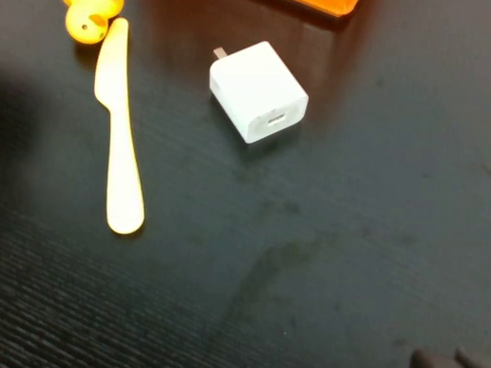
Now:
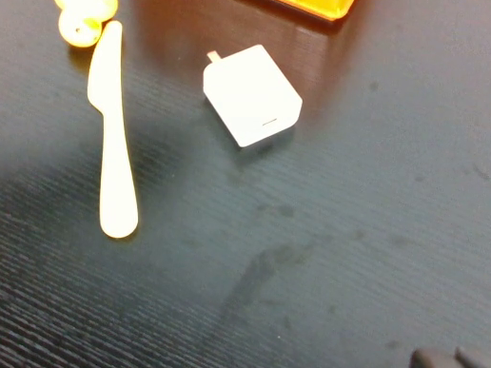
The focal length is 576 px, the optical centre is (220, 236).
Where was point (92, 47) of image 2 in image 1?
[99, 43]
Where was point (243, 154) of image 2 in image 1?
[249, 151]
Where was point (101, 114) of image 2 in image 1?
[108, 111]
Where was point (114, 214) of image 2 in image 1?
[120, 210]
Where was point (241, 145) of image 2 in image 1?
[247, 141]
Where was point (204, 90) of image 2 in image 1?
[210, 87]
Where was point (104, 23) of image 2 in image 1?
[110, 20]
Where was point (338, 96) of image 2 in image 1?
[344, 93]
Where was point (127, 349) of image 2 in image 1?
[133, 345]
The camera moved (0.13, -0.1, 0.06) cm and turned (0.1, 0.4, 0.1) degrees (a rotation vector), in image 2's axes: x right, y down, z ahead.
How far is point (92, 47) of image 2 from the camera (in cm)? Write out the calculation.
In image 1: (99, 43)
Lens distortion: small
With the camera's turn undone = (99, 43) rotated by (-0.1, -0.4, -0.1) degrees = (95, 44)
Parallax in x = 95 - 92 = 3 px, too small to triangulate
Estimated depth ≈ 42.1 cm
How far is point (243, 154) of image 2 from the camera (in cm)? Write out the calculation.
In image 1: (249, 151)
Lens distortion: small
With the camera's turn undone = (249, 151) rotated by (-0.1, -0.4, -0.1) degrees = (245, 152)
Parallax in x = 245 - 243 = 2 px, too small to triangulate
Estimated depth ≈ 38.4 cm
